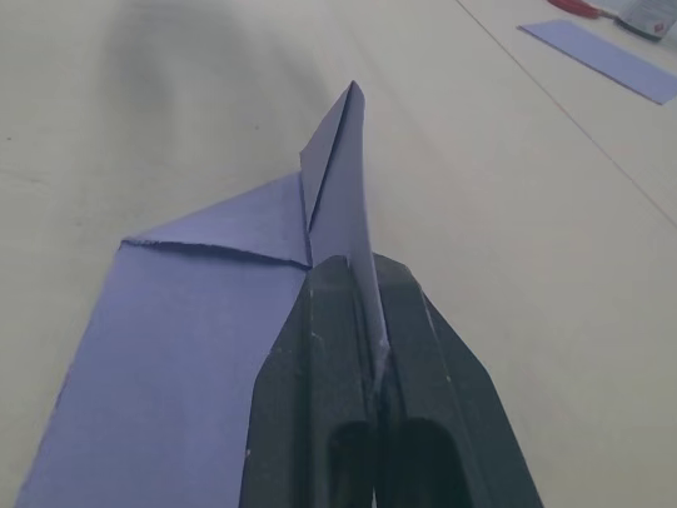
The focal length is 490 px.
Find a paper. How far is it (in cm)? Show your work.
Location: (618, 64)
Opposite edges: (539, 23), (676, 94)
Size in pixels = sqrt((676 - 539)**2 + (94 - 23)**2) = 154 px
Physical size ~ 14.6 cm
Distance from the camera = focal length * physical size / size in pixels = 490 * 14.6 / 154 = 46.5 cm
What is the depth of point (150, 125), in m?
0.17
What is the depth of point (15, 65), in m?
0.17
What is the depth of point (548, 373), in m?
0.15
